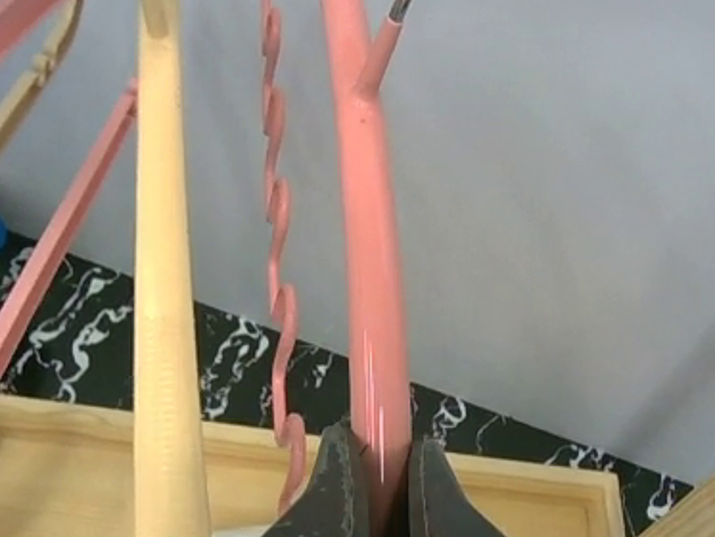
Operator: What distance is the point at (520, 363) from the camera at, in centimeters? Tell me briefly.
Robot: From where the picture was taken, the point at (520, 363) is about 66.4 centimeters away.
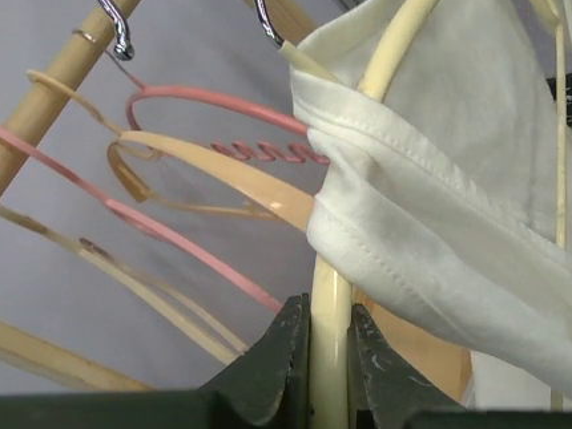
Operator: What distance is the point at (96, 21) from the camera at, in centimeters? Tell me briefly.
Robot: From where the picture was taken, the point at (96, 21) is about 50.3 centimeters away.
